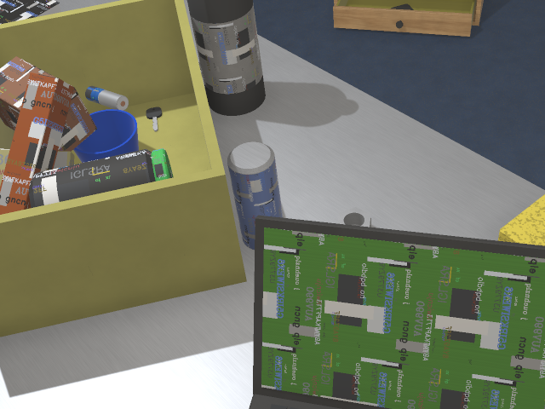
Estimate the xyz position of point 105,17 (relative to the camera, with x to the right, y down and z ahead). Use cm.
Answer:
(-23.1, -25.8, 102.4)

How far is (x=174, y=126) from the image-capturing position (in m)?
1.083

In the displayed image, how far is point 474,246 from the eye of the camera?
642 mm

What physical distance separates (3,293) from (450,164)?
22.42 inches

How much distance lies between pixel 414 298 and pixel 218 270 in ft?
0.842

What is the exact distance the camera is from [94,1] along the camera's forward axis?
1.383m

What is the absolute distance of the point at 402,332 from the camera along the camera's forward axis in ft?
2.240

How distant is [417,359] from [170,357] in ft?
0.889

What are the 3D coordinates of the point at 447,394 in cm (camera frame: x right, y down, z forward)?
(16.2, 17.7, 68.9)

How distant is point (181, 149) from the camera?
1044 mm

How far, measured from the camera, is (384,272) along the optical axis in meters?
0.670

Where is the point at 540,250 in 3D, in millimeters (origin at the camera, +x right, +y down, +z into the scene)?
(226, 38, 628)

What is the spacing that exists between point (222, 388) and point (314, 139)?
0.403m

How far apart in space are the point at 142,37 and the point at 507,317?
65.5cm

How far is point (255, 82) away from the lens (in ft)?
3.504

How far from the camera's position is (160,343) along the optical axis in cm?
81.6

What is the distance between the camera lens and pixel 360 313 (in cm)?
68.8
